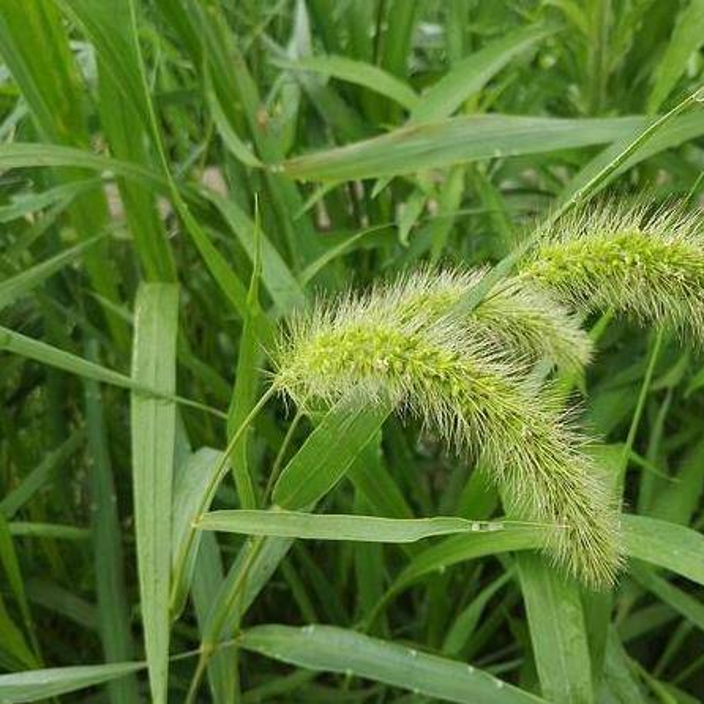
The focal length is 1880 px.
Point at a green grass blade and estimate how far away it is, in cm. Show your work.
Pixel: (344, 526)
Endpoints: (196, 523), (524, 529)
Span in pixels = sqrt((524 - 196)^2 + (529 - 523)^2) = 328 px
Actual span ≈ 7.5 cm
Distance from the camera = focal length * actual span / span in pixels = 1880 * 7.5 / 328 = 43.0 cm
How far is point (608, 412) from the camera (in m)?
0.604
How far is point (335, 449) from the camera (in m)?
0.455
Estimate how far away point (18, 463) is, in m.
0.625
